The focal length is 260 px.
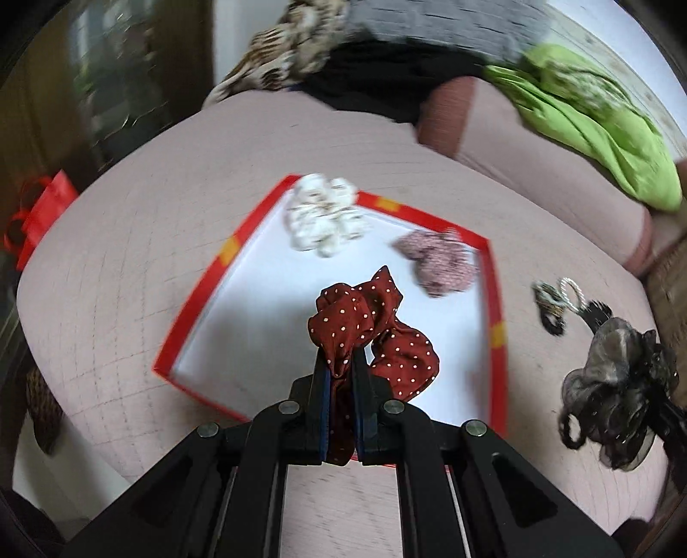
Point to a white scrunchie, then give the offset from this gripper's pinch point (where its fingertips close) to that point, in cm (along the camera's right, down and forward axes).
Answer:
(322,219), offset (-1.8, -9.9, 11.3)

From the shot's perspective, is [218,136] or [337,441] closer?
[337,441]

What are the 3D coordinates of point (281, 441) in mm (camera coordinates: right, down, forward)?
(-18, 46, 68)

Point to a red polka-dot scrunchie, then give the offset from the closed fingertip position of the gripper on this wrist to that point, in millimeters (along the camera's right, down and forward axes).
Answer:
(374, 326), offset (16, -15, -3)

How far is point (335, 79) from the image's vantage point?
520 mm

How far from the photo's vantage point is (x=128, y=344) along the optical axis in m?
0.178

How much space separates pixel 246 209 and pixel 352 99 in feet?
1.458

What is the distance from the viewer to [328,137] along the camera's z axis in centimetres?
43.6

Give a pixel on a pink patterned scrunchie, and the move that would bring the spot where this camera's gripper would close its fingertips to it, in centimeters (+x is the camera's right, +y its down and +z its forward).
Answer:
[438,262], offset (9.4, -5.9, 11.4)

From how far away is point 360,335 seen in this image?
4.78 inches

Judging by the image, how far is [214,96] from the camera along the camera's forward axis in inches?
21.55

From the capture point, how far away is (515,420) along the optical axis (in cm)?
19.0

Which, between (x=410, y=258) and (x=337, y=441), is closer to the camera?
(x=337, y=441)

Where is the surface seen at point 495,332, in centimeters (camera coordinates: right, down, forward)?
(14.8, 4.4, 22.1)

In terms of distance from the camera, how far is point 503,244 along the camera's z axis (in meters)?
0.340

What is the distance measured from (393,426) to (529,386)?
23.8cm

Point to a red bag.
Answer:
(39,210)

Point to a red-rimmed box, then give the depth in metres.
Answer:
[189, 326], 0.186 metres

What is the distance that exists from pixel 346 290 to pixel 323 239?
5.06 inches

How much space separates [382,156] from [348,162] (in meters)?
0.077

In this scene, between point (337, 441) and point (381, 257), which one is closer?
point (337, 441)

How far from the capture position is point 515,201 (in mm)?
442
